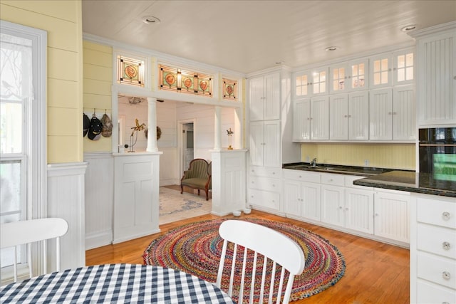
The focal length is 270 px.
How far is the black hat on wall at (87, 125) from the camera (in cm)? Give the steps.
Edge pixels: (84, 113), (84, 136)
Actual span ≈ 29.2 cm
Span in pixels = 136 - 113 = 23 px
Distance from the camera = focal length · actual span / span in pixels = 270 · 29.2 / 23 = 342.8 cm
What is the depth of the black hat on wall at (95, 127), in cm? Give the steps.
Edge pixels: (97, 117), (91, 140)
Actual span ≈ 29.9 cm
Span in pixels = √((97 - 91)² + (140 - 117)²) = 24 px
Distance from the camera = focal length · actual span / span in pixels = 270 · 29.9 / 24 = 336.4 cm
